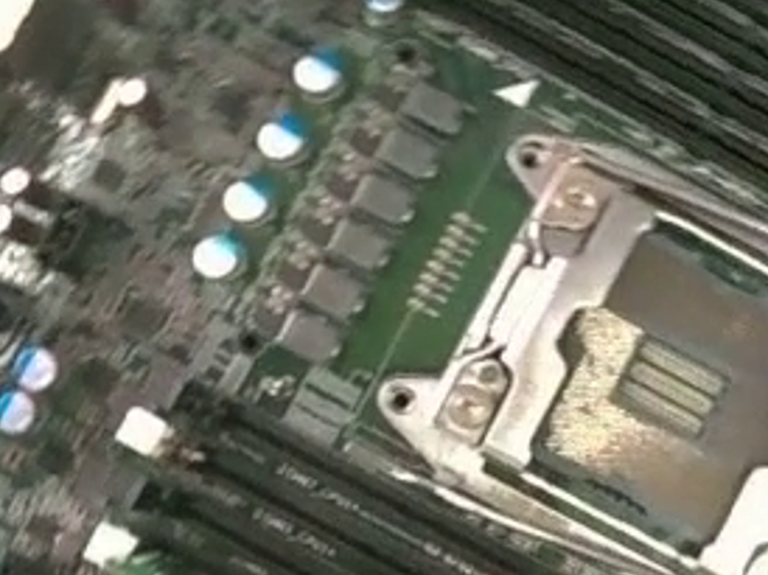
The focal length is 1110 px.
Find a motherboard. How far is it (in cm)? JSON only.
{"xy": [508, 329], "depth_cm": 22.2}
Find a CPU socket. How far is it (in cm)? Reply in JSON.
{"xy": [671, 391], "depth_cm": 22.6}
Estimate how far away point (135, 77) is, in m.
0.221
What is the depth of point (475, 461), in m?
0.225
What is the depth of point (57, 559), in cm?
22.4
